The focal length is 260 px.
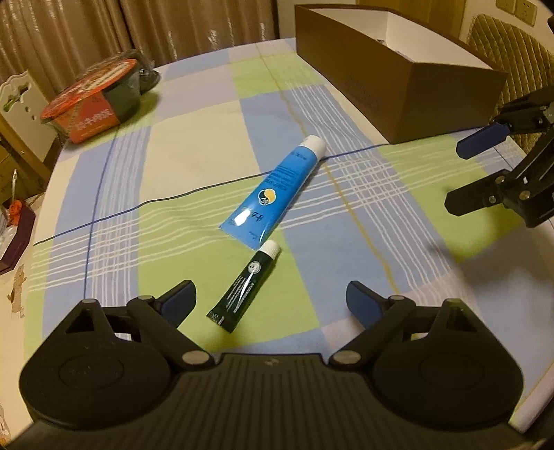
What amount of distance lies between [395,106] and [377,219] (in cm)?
14.1

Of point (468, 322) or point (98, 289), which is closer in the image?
point (468, 322)

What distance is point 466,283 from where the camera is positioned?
0.19 m

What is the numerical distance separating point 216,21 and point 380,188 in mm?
1402

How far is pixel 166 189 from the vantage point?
0.28 metres

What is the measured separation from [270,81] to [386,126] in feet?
0.74

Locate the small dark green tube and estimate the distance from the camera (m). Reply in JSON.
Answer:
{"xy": [244, 291], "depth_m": 0.196}

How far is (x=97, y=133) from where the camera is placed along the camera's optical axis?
0.37 meters

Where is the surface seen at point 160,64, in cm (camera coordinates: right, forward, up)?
(-64.4, 118.7, 89.8)

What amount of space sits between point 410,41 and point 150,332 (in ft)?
2.11

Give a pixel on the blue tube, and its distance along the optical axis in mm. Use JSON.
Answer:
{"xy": [277, 192], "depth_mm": 245}

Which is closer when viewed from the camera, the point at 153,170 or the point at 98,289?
the point at 98,289

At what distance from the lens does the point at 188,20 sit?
3.423 feet

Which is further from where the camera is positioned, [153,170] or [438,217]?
[153,170]

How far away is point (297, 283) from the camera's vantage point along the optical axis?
0.677 feet

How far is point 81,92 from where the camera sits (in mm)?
297

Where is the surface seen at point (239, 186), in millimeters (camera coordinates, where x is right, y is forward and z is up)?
(-35, 273, 37)

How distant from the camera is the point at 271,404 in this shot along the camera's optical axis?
4.5cm

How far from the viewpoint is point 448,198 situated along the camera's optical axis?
0.15 metres
